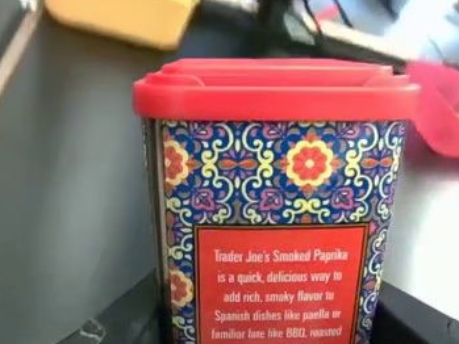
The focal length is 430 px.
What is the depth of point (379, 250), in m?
0.077
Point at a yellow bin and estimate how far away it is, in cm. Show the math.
Position in the image: (140, 12)
Opposite edges: (53, 15), (190, 15)
Size in the image = 190 − 53 = 137 px
Actual size ≈ 17.8 cm
Depth = focal length × actual size ÷ size in the image = 430 × 17.8 ÷ 137 = 55.9 cm
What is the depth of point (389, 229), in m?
0.500
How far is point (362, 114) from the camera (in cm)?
6.7
